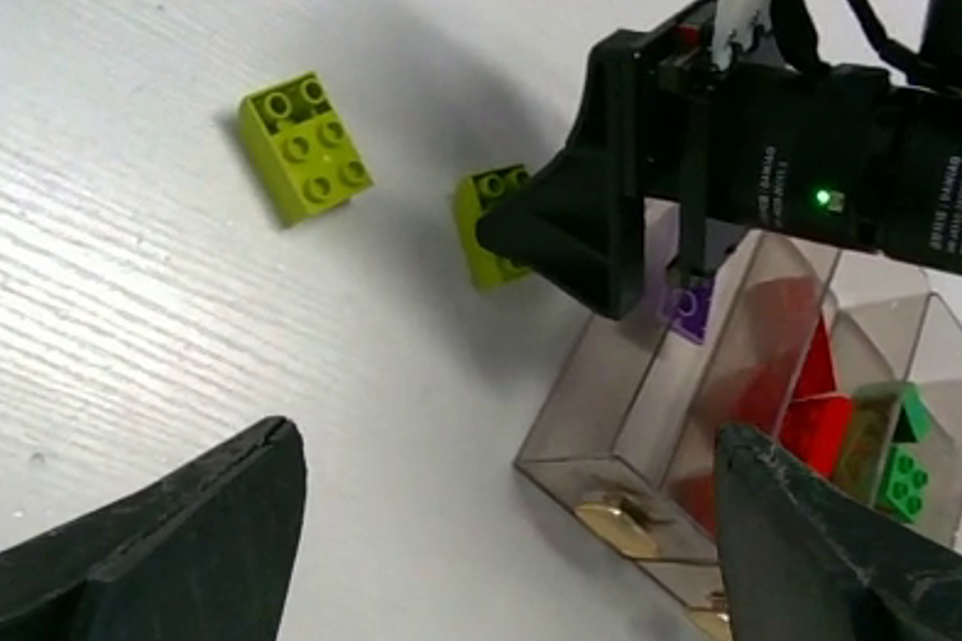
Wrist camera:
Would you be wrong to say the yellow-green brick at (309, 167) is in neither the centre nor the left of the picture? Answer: yes
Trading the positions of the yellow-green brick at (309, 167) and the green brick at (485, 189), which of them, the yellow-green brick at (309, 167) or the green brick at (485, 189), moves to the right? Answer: the yellow-green brick
